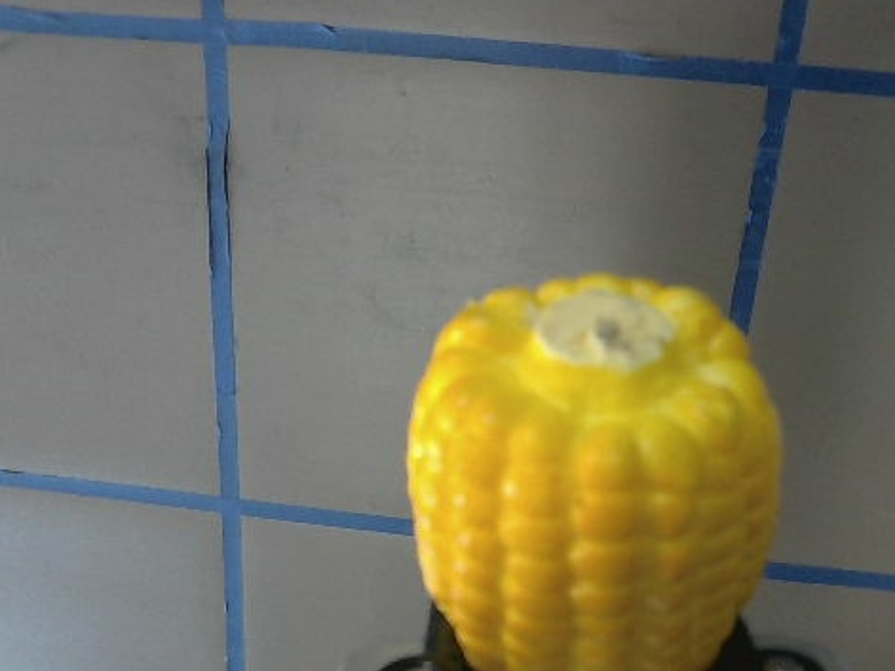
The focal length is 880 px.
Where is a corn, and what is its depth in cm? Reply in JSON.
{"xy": [597, 441], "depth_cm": 9.6}
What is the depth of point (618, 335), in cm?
10.5
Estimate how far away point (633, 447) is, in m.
0.10
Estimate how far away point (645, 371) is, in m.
0.10
